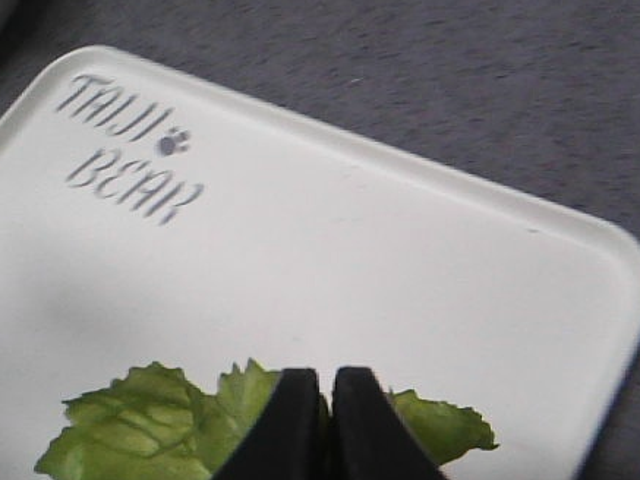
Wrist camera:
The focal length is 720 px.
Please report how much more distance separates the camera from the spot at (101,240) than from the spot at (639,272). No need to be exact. 3 inches
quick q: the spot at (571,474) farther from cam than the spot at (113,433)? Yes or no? yes
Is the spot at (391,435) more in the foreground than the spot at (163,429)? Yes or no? yes
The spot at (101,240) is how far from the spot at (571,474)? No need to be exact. 10 inches
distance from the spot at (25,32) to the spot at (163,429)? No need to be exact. 18 inches
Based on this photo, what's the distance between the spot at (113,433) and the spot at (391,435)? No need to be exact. 3 inches
